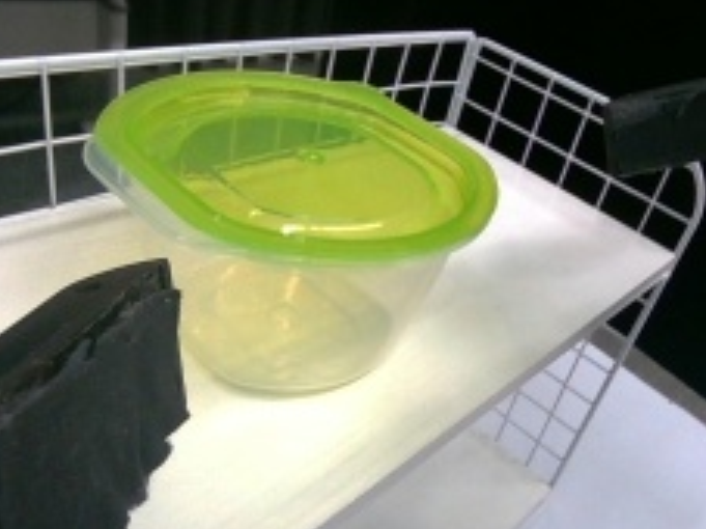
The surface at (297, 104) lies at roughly 22 centimetres from the camera.
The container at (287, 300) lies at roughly 17 centimetres from the camera.
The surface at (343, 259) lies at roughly 15 centimetres from the camera.
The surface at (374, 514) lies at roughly 38 centimetres from the camera.
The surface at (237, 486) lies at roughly 17 centimetres from the camera.
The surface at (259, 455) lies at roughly 18 centimetres from the camera.
